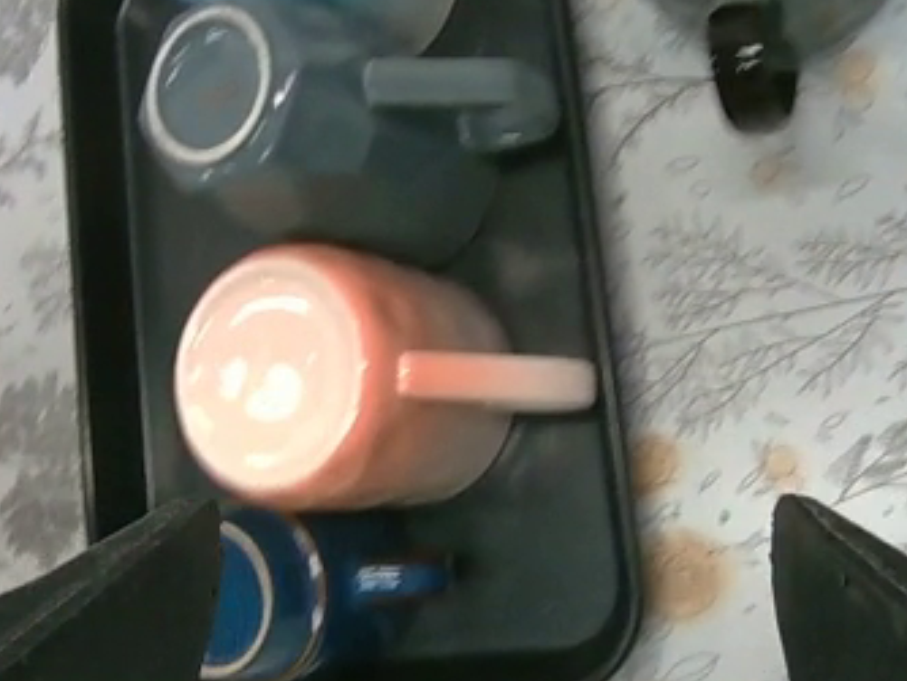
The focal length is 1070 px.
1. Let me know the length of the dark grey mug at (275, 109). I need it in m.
I'd say 0.125m.
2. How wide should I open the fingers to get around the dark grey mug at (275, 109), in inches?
About 2.7in.
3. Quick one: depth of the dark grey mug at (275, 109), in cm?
Maybe 30.9cm.
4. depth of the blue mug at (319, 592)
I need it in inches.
Looks like 13.6in.
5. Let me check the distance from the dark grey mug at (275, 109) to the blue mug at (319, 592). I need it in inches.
About 6.0in apart.
